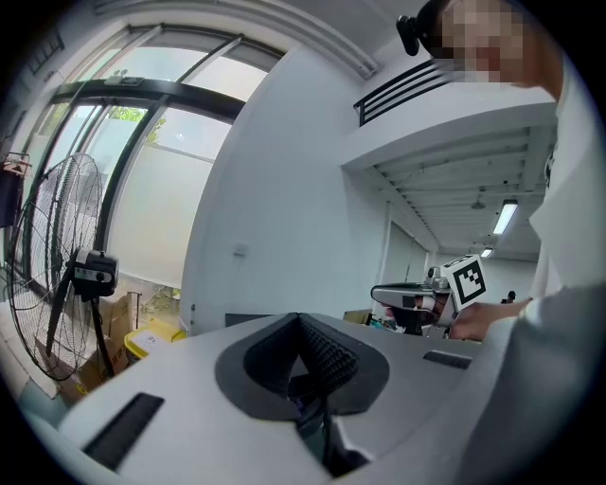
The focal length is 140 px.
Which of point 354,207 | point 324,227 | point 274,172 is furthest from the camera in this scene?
point 354,207

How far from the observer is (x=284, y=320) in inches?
3.79

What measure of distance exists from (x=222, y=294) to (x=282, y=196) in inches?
35.13

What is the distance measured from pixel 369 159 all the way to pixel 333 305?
163.1 cm

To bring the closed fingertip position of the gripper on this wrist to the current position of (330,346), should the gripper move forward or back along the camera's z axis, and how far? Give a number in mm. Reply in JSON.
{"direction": "back", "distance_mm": 38}

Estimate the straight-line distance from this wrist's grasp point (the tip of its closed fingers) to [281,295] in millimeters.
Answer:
1154

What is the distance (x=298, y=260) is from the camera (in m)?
1.256

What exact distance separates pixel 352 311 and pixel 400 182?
2038 millimetres

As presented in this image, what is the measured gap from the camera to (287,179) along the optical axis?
1158mm

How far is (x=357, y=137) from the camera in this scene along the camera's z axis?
1.354 m

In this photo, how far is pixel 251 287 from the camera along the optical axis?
3.458 ft

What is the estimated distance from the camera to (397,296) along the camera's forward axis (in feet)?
0.667

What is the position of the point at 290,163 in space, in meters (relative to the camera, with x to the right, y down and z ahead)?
(-0.091, -0.718, 1.159)

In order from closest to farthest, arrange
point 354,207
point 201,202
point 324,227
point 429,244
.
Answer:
point 201,202, point 324,227, point 354,207, point 429,244

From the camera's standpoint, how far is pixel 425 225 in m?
3.041

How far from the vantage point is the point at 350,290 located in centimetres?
165.4

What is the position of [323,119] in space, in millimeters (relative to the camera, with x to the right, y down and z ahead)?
(258, -1425, 1316)

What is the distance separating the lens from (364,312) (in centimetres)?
182.1

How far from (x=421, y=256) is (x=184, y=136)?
5636mm

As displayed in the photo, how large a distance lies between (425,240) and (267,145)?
181.14 inches

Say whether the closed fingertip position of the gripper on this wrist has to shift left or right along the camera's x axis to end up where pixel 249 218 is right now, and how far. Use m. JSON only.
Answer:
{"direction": "left", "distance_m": 0.388}

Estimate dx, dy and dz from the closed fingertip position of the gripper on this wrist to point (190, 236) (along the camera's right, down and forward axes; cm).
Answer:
(-73.9, -11.2, 71.2)

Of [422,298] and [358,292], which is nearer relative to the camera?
[422,298]

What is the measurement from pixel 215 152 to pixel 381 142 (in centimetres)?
157.3

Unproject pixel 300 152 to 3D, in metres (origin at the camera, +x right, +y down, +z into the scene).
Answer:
(0.000, -0.870, 1.203)

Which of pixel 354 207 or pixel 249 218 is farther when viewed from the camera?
pixel 354 207

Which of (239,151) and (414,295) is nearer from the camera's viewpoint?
(414,295)
